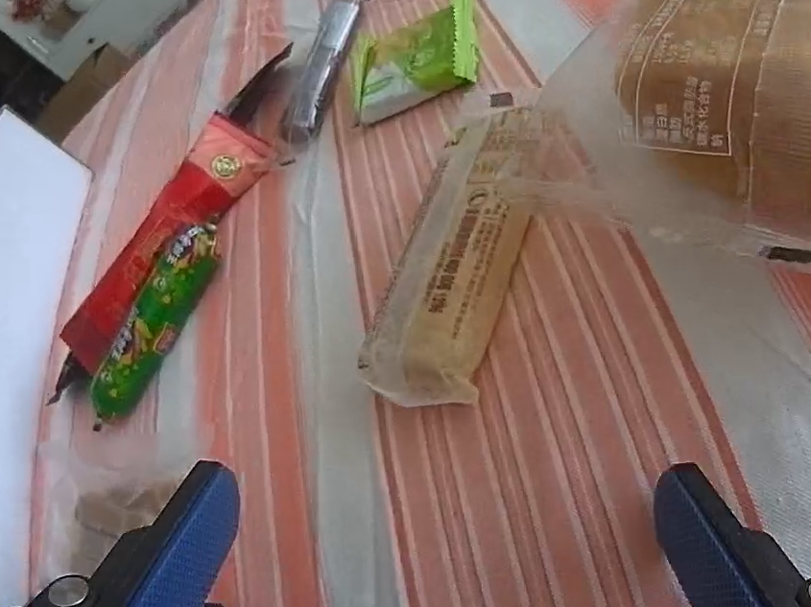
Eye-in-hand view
Q: Would the bagged bread loaf @ (785, 68) mostly fit inside a crop of the image's right half?
A: yes
Q: If the arm picks up objects in order from the left of the image to the right, which does it grab first, the bagged bread loaf @ (785, 68) or the long biscuit pack @ (459, 269)?
A: the long biscuit pack
Q: Dragging both straight at the camera, does the long biscuit pack @ (459, 269) reach it before the bagged bread loaf @ (785, 68)?
A: no
